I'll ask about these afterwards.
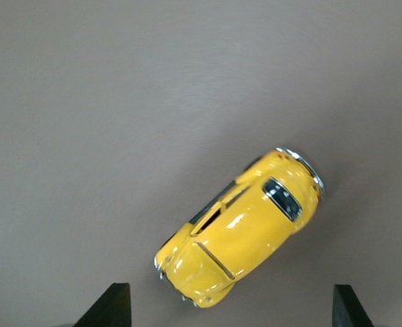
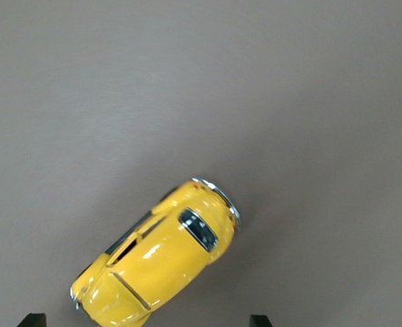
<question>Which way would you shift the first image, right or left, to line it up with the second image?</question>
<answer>left</answer>
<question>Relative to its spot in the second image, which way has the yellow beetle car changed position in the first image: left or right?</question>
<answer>right</answer>
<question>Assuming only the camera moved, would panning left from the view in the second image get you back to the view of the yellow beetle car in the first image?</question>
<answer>yes</answer>
